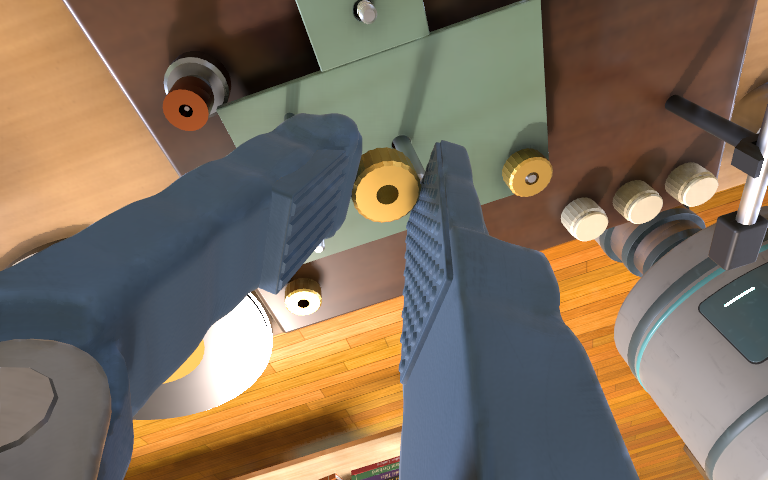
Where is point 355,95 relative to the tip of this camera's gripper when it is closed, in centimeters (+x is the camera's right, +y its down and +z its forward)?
(-2.3, -4.0, 3.8)

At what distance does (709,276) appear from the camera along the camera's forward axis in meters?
0.554

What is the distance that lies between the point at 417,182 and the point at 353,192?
0.062 ft

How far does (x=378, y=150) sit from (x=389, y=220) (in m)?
0.021

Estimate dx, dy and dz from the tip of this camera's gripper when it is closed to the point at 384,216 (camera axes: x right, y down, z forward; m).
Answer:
(-0.011, 0.011, -0.007)

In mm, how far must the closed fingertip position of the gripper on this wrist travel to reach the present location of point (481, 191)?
84

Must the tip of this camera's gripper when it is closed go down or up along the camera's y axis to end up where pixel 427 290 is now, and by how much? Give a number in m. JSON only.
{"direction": "down", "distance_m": 0.028}

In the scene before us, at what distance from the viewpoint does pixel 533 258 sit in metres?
0.087

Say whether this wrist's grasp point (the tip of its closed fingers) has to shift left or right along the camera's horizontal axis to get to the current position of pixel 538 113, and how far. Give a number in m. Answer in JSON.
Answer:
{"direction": "right", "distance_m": 0.058}

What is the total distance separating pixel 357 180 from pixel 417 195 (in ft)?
0.062

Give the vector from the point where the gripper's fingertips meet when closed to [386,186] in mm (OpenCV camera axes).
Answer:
(-10, 1, -2)

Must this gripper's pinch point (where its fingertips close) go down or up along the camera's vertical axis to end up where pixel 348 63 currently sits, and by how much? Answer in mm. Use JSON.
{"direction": "up", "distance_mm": 50}

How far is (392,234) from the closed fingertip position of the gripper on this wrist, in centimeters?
8.4

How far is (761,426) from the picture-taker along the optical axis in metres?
0.466

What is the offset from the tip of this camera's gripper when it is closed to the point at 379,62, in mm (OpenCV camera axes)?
(-13, -51, 31)

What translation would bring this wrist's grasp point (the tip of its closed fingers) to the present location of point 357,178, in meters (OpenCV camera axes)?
(-0.019, 0.000, -0.015)

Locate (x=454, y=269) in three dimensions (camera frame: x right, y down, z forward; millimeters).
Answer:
(13, 5, 80)

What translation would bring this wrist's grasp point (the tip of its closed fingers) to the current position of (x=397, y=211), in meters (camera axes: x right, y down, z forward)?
(-0.007, 0.009, -0.007)

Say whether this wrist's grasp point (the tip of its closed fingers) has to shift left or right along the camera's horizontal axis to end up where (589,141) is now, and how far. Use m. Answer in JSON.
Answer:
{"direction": "right", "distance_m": 0.096}

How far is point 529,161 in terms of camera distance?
20.0cm
